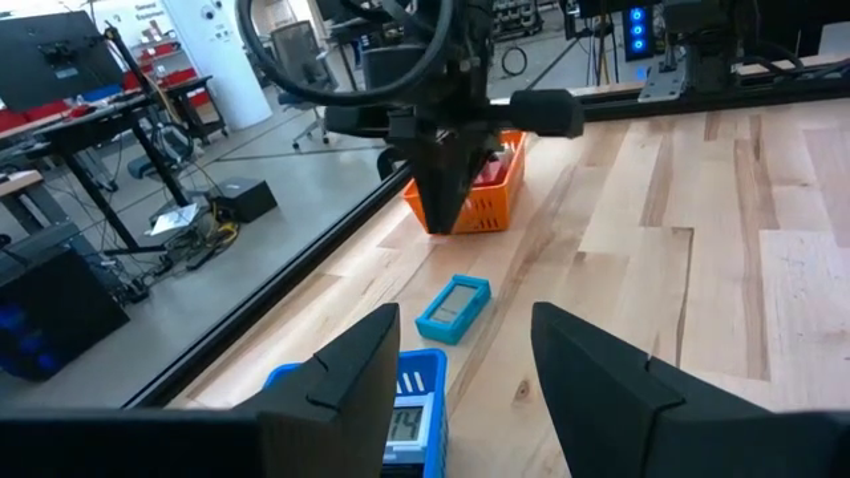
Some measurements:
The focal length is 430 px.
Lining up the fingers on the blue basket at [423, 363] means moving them 14 millimetres left and 93 millimetres down.
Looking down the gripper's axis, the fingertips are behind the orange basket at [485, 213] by 324 millimetres.
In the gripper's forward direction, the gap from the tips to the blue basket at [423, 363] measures 111 millimetres.
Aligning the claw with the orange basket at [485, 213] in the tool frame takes 46 millimetres right and 65 millimetres down.
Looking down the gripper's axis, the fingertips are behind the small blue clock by 204 millimetres.
